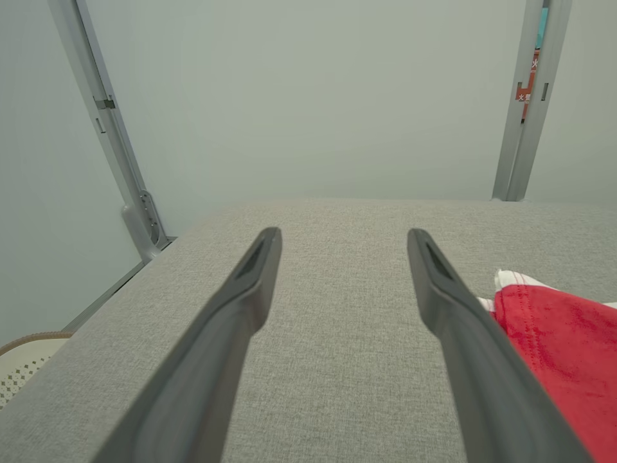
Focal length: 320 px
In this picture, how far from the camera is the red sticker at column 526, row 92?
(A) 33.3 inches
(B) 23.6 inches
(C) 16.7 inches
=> (B) 23.6 inches
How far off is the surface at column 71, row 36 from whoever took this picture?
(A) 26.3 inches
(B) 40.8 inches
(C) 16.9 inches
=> (A) 26.3 inches
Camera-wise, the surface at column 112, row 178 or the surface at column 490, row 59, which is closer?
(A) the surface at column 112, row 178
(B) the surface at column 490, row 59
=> (B) the surface at column 490, row 59
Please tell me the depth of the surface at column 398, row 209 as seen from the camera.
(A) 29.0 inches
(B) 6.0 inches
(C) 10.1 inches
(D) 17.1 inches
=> (D) 17.1 inches
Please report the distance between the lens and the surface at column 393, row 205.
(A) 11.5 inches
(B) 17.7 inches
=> (B) 17.7 inches
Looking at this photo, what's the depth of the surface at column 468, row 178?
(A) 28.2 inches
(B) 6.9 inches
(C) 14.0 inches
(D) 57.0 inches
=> (A) 28.2 inches
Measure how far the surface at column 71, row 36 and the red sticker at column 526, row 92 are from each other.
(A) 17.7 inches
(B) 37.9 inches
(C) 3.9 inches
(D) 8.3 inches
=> (B) 37.9 inches
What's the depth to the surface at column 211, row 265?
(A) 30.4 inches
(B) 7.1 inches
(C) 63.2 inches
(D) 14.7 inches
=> (D) 14.7 inches
